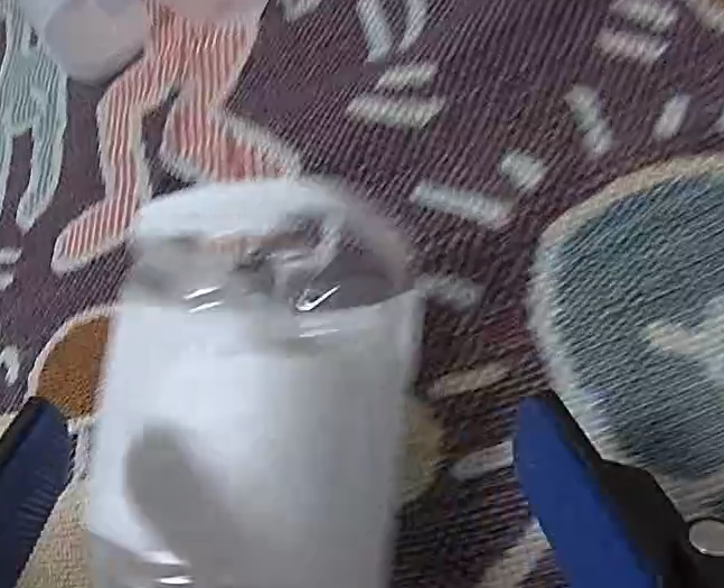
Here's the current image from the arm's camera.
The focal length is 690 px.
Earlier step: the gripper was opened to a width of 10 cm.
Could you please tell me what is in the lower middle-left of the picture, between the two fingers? A white, partly see-through container
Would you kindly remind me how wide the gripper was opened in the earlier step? 10 cm
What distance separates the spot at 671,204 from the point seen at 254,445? My estimate is 121 millimetres.
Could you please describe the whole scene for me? A white, partly see-through container sits between two blue and black gripper fingers. Behind it is a dark purple woven fabric with colourful patterns, including pinkish, teal and brown shapes and short pale dashes. The picture is somewhat blurry.
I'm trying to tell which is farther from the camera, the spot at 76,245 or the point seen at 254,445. The spot at 76,245 is the more distant one.
